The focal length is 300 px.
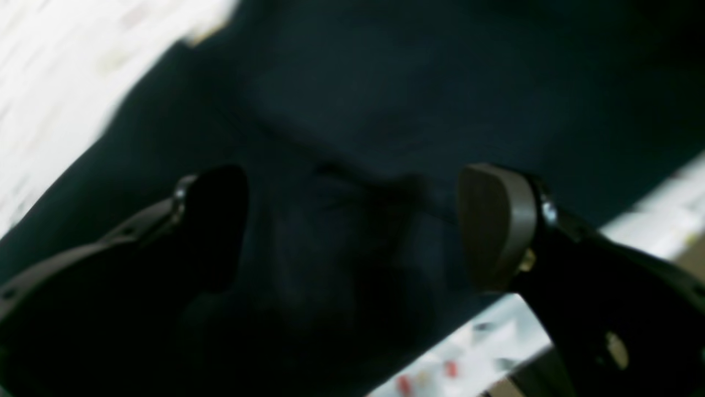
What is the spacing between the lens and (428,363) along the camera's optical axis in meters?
0.149

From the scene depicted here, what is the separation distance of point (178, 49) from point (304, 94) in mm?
76

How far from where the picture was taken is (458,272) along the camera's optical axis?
0.145 m

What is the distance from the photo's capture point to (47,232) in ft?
0.484

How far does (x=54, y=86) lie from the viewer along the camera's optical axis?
0.559 ft

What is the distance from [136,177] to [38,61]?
0.366 feet

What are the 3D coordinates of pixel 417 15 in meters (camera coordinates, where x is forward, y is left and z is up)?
(0.150, -0.030, 0.094)

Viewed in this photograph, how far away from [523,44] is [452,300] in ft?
0.427

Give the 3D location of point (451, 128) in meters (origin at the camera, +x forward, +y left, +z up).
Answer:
(0.143, -0.044, 0.035)

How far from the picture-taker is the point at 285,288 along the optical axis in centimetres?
15.4

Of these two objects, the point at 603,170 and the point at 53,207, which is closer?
the point at 603,170

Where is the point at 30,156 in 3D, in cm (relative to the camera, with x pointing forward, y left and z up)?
(17.4, 19.5, 2.7)

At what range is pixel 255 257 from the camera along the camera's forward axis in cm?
15.5

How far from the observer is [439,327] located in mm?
146

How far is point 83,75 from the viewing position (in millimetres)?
169

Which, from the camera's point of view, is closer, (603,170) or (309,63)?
(603,170)

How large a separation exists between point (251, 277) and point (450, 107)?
13.3 cm

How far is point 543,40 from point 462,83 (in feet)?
0.143

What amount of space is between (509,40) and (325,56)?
0.093 meters

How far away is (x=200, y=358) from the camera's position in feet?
0.520
